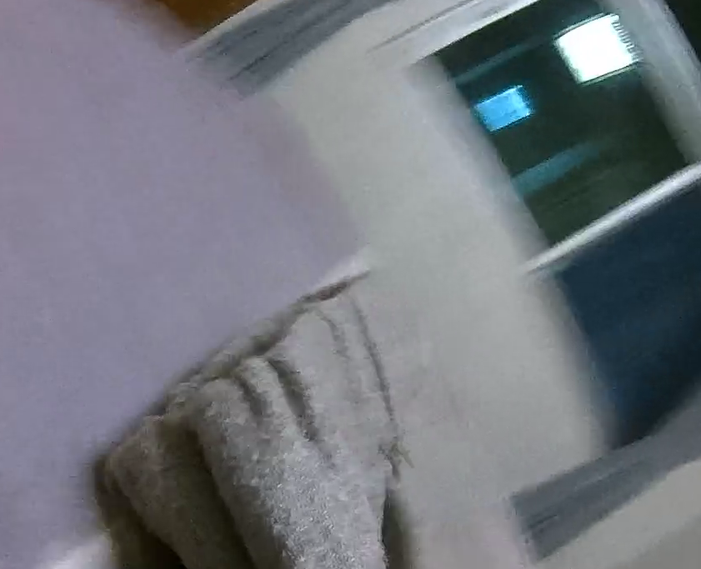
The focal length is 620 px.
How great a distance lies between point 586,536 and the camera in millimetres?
2157

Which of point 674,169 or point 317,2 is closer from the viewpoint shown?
point 317,2

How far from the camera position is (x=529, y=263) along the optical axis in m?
2.02

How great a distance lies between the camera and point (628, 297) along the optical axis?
209.3 centimetres

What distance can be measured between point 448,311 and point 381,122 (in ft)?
2.08

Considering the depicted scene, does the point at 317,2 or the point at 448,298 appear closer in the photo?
the point at 317,2

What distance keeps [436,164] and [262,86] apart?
0.58m

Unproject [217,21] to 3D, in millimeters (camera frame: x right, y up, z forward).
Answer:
(-372, 808, 1747)

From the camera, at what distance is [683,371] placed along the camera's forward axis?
212.7 cm

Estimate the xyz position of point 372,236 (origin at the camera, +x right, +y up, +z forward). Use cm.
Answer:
(6.8, 15.0, 194.1)

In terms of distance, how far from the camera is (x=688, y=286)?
2090mm

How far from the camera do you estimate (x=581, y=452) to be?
2.14 m

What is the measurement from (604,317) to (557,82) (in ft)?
2.70

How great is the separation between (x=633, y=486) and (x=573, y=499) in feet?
0.84

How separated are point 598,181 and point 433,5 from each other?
0.80m

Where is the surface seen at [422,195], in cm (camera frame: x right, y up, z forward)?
(22.4, 28.2, 194.6)

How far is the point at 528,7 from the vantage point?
6.285ft

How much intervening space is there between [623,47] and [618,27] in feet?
0.25

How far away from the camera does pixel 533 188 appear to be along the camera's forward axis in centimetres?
202.7

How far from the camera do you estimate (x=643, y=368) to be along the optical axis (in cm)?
212.5
